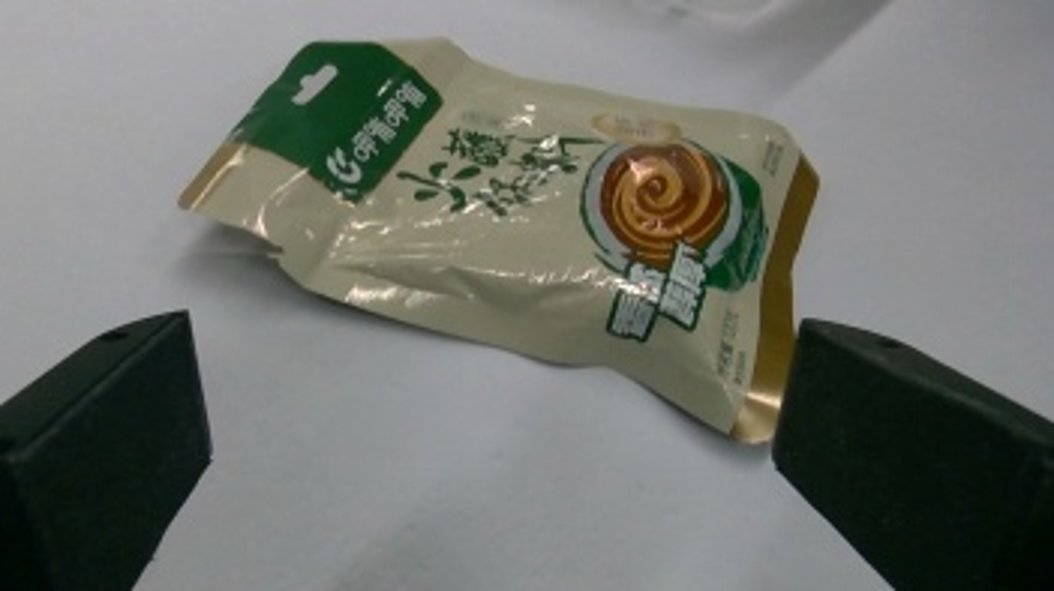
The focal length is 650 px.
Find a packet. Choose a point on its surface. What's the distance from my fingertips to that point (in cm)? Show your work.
Where the fingertips would meet: at (505, 372), depth ≈ 11.2 cm
Packet: at (557, 220), depth ≈ 18.8 cm
Forward = object depth - fingertip depth = 18.8 - 11.2 = 7.6 cm
Right of the fingertips ≈ 2.2 cm
Down from the fingertips ≈ -4.2 cm
Straight-line distance = √(forward² + right² + down²) = √(7.6² + 2.2² + (-4.2)²) = 9.0 cm
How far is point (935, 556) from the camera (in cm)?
7.3
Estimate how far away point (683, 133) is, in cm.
21.8
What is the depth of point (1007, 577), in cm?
6.6
